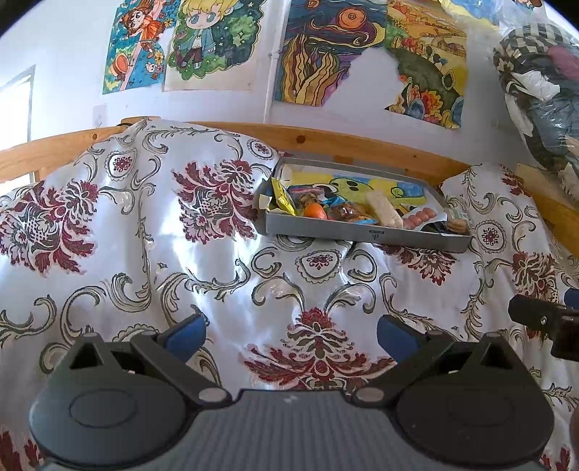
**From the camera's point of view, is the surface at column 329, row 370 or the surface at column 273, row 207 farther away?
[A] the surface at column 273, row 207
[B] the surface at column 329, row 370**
A

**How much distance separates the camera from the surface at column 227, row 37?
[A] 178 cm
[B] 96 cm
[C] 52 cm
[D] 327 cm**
C

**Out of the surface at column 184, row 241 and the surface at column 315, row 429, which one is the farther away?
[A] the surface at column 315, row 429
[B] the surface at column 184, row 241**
B

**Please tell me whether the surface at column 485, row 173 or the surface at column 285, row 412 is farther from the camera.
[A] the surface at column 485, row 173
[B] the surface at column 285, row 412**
A

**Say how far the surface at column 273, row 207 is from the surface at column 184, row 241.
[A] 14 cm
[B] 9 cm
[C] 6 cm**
A

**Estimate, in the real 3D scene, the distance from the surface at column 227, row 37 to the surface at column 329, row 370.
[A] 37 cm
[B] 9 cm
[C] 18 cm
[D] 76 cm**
D

